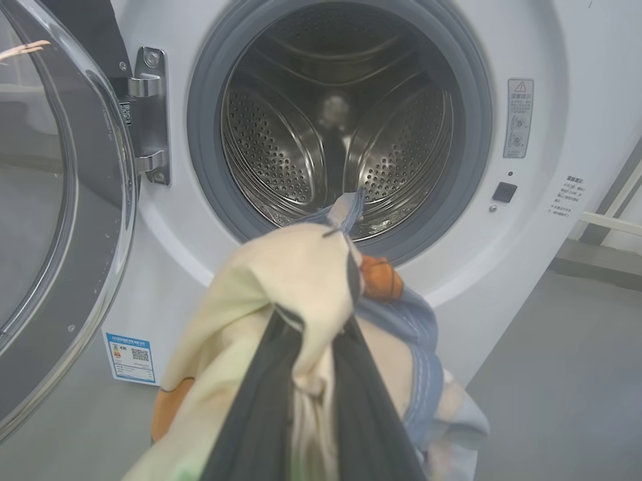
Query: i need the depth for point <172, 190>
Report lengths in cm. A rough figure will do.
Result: 40
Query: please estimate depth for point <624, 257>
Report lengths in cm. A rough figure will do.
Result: 149
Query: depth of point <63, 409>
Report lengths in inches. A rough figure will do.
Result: 20
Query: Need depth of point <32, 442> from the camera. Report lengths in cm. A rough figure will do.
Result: 47
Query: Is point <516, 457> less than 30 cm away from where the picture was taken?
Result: no
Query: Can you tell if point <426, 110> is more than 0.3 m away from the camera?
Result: yes
